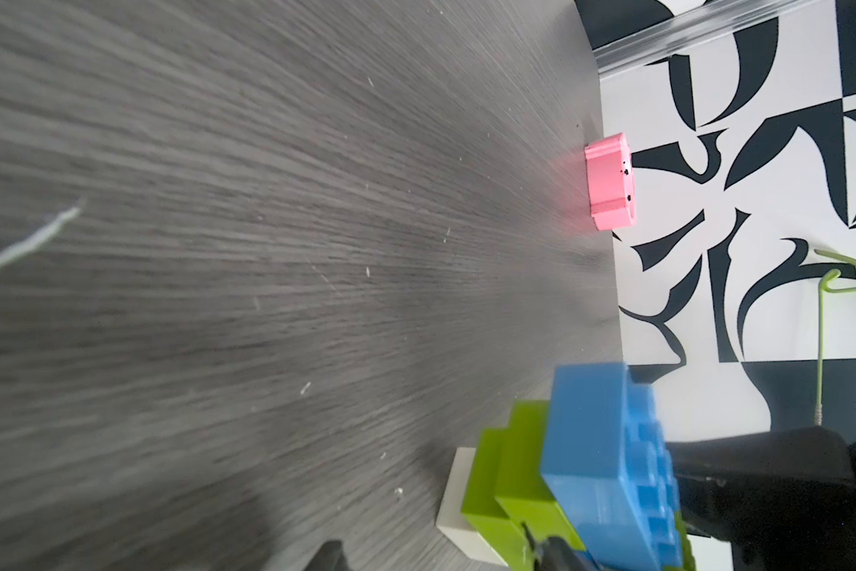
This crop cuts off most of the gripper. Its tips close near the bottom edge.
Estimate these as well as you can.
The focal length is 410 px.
Q1. lateral offset of the lime green brick located at (525, 499) from the gripper fingers in millimetres?
A1. right by 24 millimetres

Q2. Needed: the hand-frame displacement taking the fingertips to the blue brick located at (607, 460). I need it in millimetres.
A2. right by 38 millimetres, then up by 21 millimetres, then forward by 8 millimetres

Q3. Along the approach direction, how far is the lime green brick located at (525, 499) past the fingertips in millimetres?
A3. about 18 millimetres

